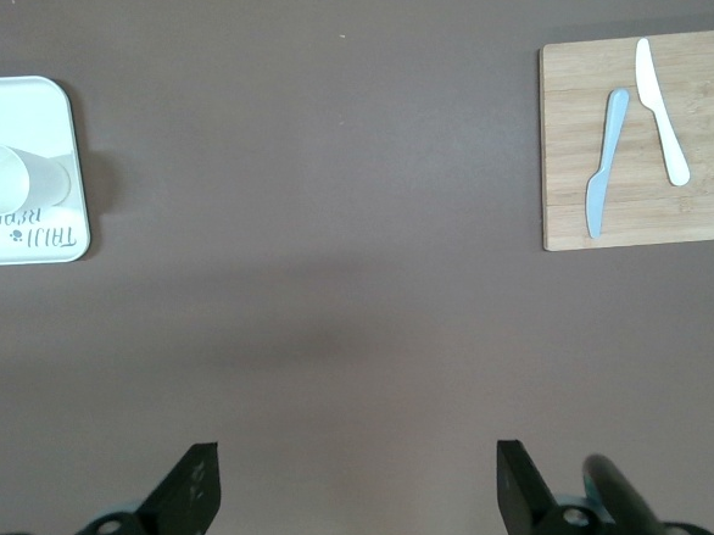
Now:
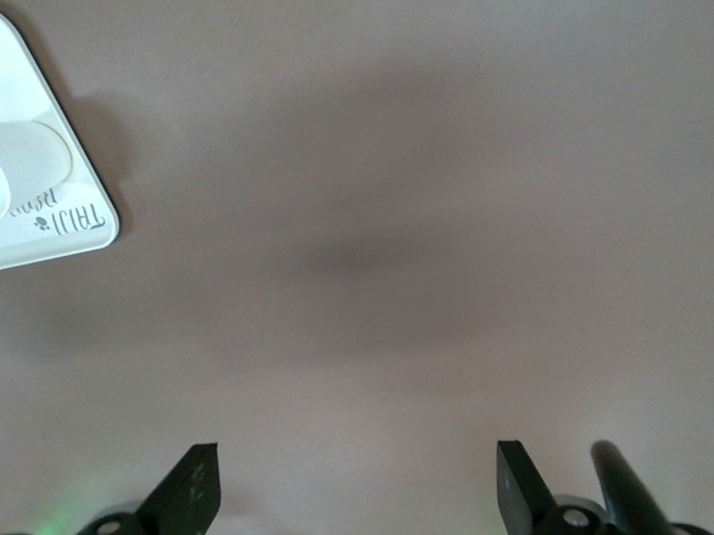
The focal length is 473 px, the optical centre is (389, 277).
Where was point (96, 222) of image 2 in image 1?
[68, 242]
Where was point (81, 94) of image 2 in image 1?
[96, 149]
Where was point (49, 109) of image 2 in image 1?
[69, 153]
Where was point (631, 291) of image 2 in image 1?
[461, 351]
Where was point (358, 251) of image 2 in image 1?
[275, 296]
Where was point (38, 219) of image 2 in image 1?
[14, 232]
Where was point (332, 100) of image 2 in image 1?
[279, 188]
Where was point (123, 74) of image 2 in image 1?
[136, 143]
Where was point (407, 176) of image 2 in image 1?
[320, 247]
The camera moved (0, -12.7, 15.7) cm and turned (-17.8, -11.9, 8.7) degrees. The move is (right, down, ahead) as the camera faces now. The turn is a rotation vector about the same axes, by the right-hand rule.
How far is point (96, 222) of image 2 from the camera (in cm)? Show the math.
In image 1: (68, 242)
Lens distortion: small
With the camera's turn undone = (68, 242) rotated by (17.8, 11.9, -8.7) degrees = (171, 140)
Shift in y = 140 - 222 = -82 px
Pixels from centre = 140 - 277 = -137 px
Depth = (focal length · move down - pixels from centre · move ahead) / shift = (473 · (-12.7) - (-137) · 15.7) / (-82) = (-6007.1 - (-2150.9)) / (-82) = -3856.2 / (-82) = 47.0 cm
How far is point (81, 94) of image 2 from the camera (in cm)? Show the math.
In image 1: (96, 149)
Lens distortion: small
With the camera's turn undone = (96, 149) rotated by (17.8, 11.9, -8.7) degrees = (166, 39)
Shift in x = 166 - 81 = 85 px
Pixels from centre = 166 - 389 = -223 px
Depth = (focal length · move right - pixels from centre · move ahead) / shift = (473 · 0 - (-223) · 15.7) / 85 = (0 - (-3501.1)) / 85 = 3501.1 / 85 = 41.2 cm
